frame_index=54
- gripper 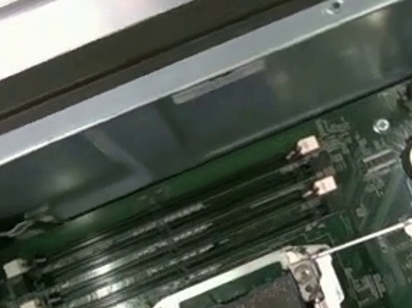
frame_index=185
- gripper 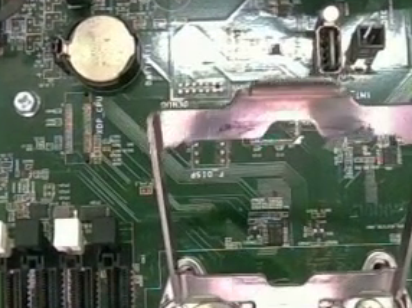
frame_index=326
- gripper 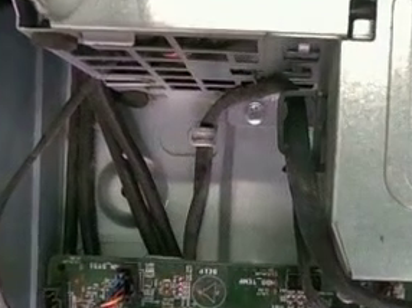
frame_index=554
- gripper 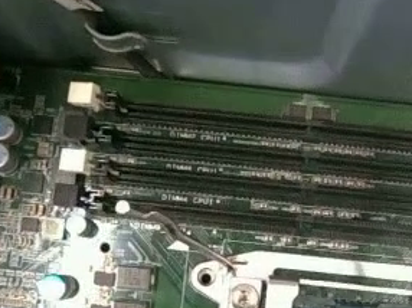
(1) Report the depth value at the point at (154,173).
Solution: ~0.181 meters
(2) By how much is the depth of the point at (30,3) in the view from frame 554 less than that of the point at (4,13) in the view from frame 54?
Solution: 0.177 meters
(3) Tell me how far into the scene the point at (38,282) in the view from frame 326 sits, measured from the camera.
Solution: ~0.207 meters
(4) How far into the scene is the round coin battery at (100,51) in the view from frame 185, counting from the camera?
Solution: ~0.171 meters
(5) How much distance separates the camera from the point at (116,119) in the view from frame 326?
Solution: ~0.218 meters
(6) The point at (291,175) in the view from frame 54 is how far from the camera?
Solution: ~0.274 meters
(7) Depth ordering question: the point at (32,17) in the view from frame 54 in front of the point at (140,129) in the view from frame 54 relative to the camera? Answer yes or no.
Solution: no
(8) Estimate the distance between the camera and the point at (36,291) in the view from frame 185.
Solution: ~0.164 meters
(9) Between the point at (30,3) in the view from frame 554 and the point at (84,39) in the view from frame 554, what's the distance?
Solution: ~0.021 meters
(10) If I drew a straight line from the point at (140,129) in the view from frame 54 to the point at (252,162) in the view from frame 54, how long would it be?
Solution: ~0.097 meters
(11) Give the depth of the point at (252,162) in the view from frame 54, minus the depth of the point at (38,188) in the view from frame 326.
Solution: 0.071 meters
